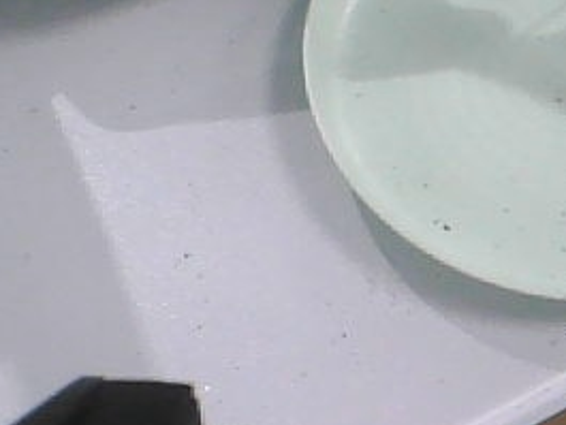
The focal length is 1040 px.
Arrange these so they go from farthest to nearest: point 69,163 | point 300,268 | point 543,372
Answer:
point 69,163 → point 300,268 → point 543,372

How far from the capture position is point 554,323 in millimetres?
328

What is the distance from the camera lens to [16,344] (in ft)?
1.13

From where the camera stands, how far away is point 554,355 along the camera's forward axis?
32.4cm

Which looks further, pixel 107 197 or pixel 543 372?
pixel 107 197

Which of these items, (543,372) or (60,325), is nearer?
(543,372)

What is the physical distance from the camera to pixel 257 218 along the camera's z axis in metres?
0.35

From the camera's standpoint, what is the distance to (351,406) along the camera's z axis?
1.063 ft

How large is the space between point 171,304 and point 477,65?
134 mm

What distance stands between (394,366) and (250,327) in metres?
0.05

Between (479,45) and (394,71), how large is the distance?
0.03m

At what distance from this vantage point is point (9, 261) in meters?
0.36

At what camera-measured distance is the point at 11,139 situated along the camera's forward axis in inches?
14.83

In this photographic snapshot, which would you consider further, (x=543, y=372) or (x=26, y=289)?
(x=26, y=289)

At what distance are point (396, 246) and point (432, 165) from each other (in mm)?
31

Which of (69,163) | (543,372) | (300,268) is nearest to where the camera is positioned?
(543,372)

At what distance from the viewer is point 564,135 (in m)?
0.35

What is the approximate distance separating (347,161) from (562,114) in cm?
7.8

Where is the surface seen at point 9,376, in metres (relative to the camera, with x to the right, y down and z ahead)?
(-0.083, 0.051, 0.340)

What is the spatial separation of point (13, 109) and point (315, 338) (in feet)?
0.44

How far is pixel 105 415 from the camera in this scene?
0.11 m

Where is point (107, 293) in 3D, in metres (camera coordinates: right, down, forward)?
(-0.056, 0.026, 0.349)

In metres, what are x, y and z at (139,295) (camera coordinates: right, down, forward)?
(-0.045, 0.027, 0.347)
